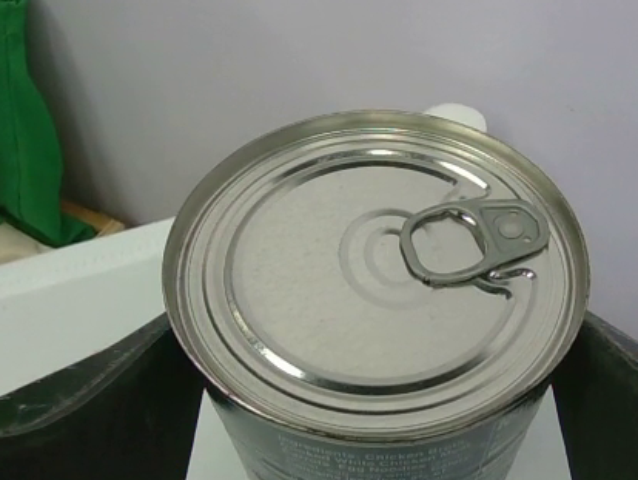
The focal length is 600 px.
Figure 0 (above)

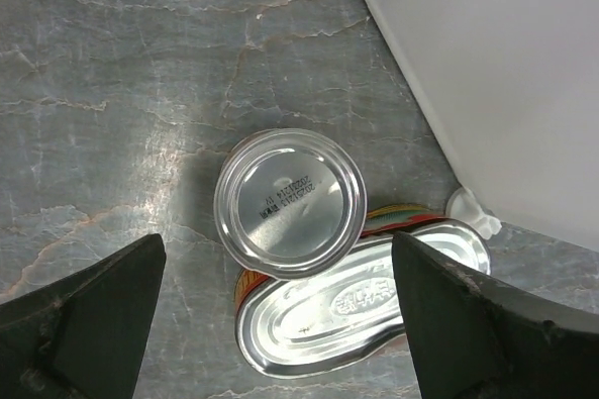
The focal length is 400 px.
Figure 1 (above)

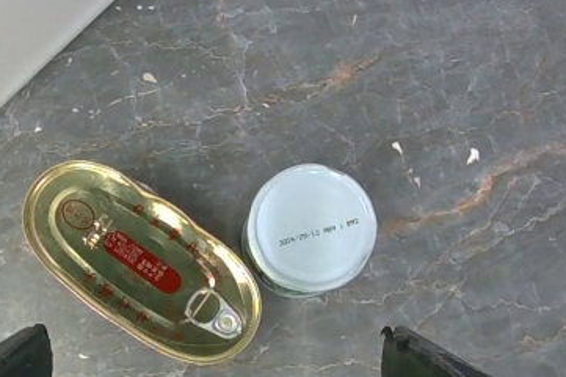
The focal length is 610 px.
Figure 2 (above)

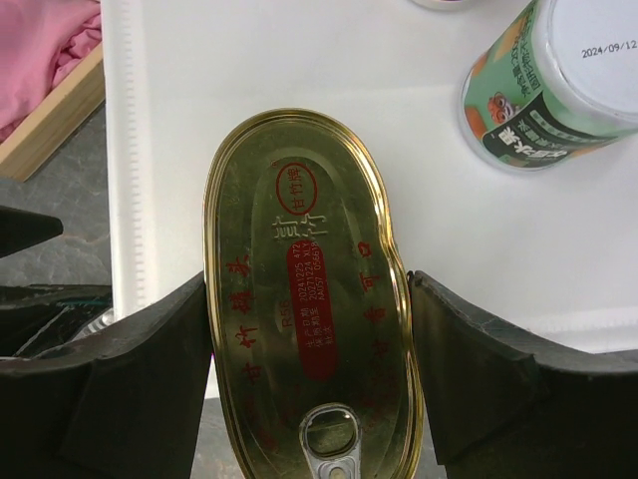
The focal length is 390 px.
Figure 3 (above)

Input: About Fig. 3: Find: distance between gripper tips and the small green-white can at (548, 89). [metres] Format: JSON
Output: {"answer_m": 0.110}
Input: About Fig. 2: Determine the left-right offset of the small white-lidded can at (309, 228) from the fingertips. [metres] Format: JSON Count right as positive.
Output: {"right_m": 0.047}
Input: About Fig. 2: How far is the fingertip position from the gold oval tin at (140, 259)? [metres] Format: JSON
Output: {"answer_m": 0.197}
